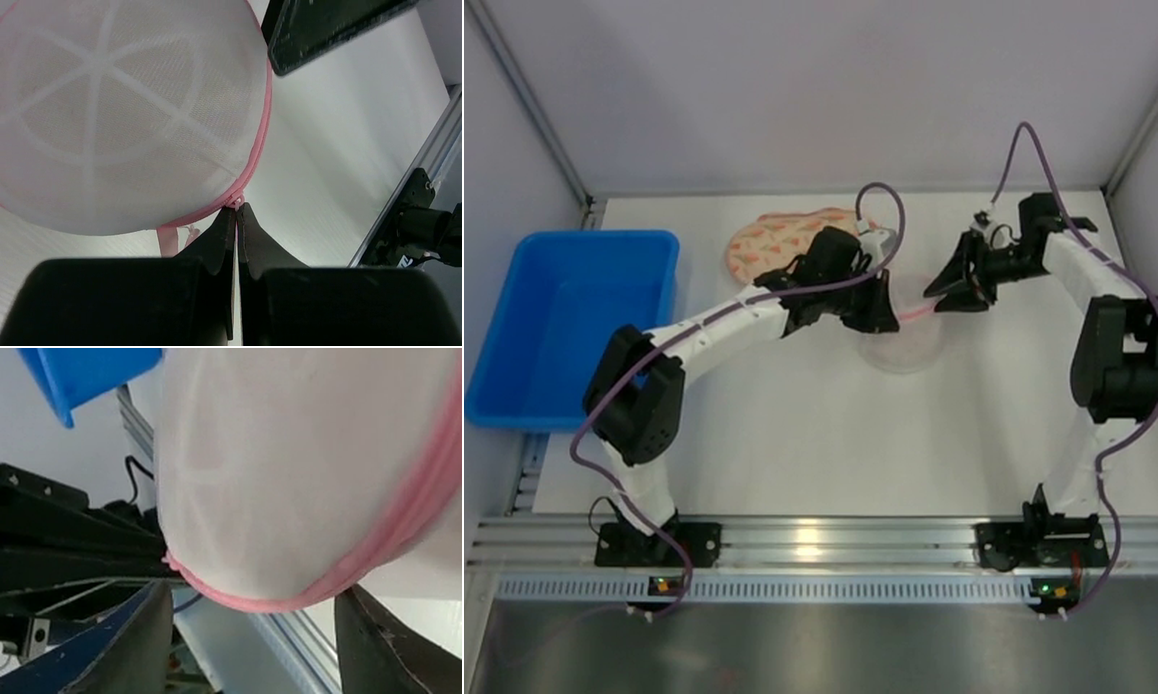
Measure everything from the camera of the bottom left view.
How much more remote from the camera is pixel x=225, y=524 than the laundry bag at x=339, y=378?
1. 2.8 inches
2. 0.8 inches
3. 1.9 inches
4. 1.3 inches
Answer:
2.
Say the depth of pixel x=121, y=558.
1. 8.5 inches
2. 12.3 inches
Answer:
1.
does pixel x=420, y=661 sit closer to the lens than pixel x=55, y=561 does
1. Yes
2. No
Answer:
1.
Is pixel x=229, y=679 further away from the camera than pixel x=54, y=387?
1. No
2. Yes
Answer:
2.
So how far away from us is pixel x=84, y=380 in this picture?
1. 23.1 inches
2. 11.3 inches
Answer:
1.
